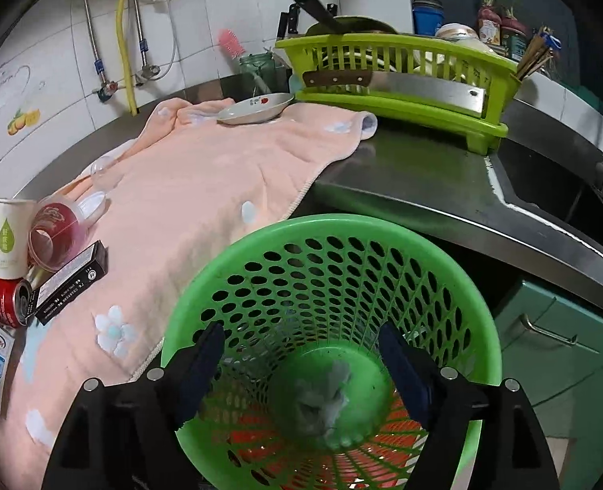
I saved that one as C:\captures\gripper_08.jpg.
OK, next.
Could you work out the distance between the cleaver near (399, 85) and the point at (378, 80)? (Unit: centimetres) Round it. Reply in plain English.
3 centimeters

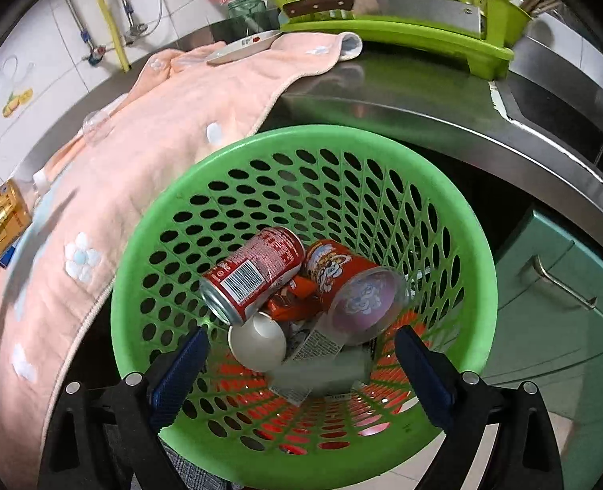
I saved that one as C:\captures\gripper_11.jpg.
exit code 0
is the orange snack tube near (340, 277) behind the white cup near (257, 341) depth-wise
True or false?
False.

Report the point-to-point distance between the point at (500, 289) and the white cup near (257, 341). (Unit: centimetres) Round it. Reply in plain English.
Around 31 centimeters.

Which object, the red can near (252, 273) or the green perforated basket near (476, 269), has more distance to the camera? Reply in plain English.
The red can is further.

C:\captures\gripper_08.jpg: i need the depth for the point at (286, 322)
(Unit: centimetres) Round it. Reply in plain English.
Approximately 32 centimeters.

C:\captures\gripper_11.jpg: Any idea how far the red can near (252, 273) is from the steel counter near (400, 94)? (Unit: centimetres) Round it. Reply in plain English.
About 22 centimeters.

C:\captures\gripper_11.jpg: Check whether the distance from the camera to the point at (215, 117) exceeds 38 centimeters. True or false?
False.

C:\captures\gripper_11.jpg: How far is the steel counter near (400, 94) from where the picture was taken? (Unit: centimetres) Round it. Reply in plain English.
Approximately 19 centimeters.

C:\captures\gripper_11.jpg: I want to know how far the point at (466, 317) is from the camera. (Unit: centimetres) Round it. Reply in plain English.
Depth: 11 centimeters.

